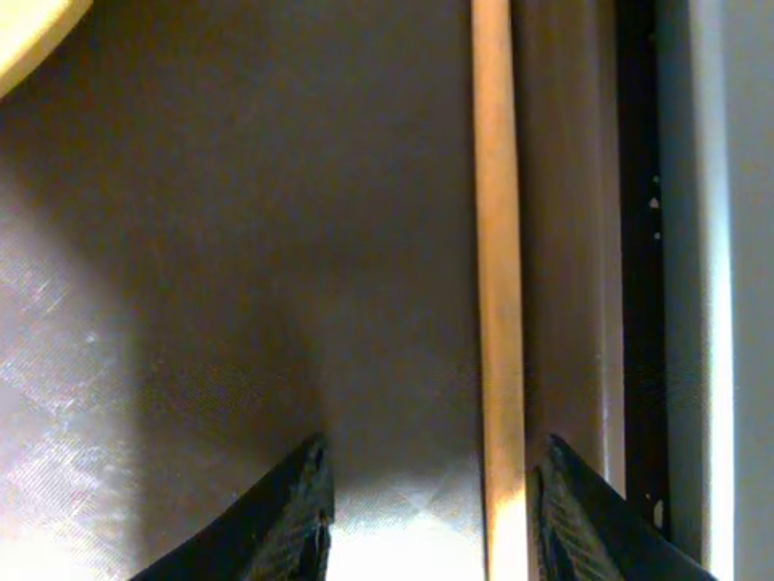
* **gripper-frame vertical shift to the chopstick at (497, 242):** 3.7 cm up
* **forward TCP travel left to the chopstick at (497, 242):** 2.3 cm
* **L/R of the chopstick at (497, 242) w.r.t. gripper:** right
